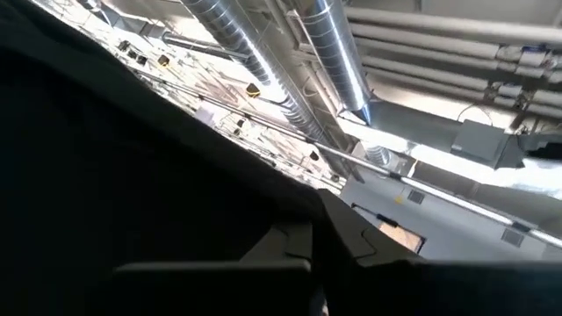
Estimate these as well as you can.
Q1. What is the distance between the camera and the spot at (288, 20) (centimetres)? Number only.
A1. 273

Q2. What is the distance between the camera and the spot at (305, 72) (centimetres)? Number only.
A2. 362

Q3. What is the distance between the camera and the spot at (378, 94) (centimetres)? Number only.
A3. 320

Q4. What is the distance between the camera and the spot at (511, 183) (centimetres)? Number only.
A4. 257

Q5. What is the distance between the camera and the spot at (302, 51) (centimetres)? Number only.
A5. 309

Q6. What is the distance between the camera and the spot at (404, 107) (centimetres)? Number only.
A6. 288

